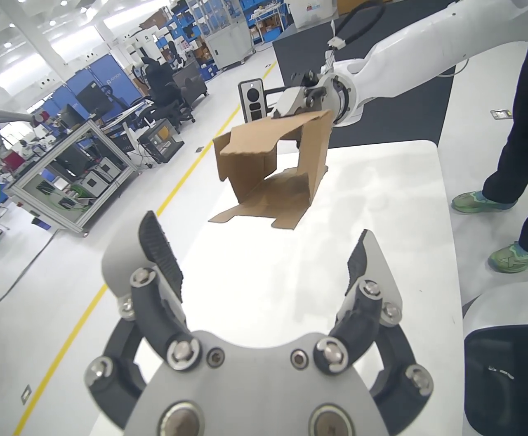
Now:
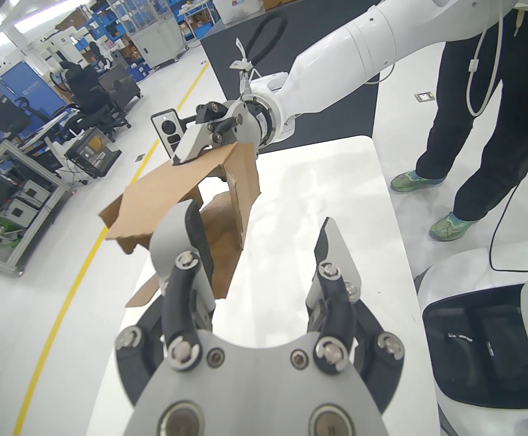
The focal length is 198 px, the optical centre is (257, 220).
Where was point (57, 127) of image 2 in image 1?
[133, 115]
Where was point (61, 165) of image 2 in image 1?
[133, 148]
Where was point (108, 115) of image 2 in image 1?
[177, 109]
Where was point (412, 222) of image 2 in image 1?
[471, 247]
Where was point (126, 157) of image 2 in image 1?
[187, 148]
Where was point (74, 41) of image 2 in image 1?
[155, 39]
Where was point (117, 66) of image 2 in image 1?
[190, 65]
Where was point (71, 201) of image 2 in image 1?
[136, 180]
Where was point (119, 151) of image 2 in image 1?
[182, 142]
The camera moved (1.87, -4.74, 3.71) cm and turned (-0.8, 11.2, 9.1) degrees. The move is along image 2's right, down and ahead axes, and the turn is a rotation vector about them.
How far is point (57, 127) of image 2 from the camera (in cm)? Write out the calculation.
Same point in image 1: (133, 115)
Lens distortion: too large to triangulate
Depth by eye ≈ 274.9 cm
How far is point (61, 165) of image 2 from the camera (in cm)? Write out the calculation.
Same point in image 1: (133, 148)
Lens distortion: too large to triangulate
Depth by eye ≈ 231.7 cm
